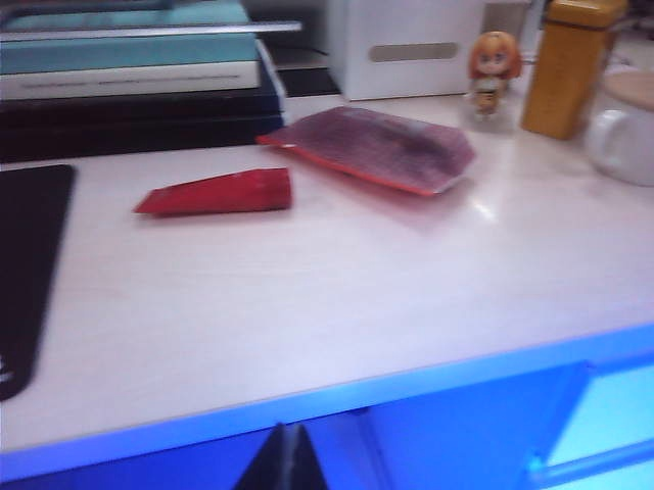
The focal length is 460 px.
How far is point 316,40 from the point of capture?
0.695 metres

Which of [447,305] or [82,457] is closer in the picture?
[82,457]

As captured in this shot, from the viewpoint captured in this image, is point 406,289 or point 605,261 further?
point 605,261

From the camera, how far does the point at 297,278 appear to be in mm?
324

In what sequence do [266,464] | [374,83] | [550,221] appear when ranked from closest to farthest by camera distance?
[266,464]
[550,221]
[374,83]

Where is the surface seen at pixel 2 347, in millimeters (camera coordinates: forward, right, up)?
(267, -192, -58)

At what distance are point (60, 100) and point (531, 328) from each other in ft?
1.517

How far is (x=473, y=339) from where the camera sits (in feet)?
0.925

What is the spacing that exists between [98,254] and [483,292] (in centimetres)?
27.6

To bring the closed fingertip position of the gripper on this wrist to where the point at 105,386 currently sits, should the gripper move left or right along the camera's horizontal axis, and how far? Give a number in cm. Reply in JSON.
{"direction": "left", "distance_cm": 11.5}

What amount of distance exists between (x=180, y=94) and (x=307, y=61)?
292mm

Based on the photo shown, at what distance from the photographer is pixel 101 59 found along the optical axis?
45.7 centimetres

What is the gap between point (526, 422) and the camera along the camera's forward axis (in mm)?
417

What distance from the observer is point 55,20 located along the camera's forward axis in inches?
19.68

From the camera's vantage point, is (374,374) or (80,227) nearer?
(374,374)

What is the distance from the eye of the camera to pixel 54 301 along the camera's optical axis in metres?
0.301

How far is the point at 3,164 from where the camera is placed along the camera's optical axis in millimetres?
453

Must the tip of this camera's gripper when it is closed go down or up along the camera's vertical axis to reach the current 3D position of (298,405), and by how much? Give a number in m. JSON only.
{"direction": "down", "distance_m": 0.049}

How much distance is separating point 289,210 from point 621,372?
283 mm

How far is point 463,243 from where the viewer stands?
0.361 m

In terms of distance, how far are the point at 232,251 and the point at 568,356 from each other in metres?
0.238

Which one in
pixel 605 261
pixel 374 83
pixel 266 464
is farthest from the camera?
pixel 374 83

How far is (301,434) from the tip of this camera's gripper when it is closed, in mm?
9

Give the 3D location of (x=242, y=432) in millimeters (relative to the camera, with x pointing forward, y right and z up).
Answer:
(254, -51, -102)

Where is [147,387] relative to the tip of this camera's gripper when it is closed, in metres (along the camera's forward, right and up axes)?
(0.157, -0.092, -0.038)

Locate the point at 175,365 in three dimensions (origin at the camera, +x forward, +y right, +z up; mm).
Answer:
(263, -91, -68)

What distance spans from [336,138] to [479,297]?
0.215 meters
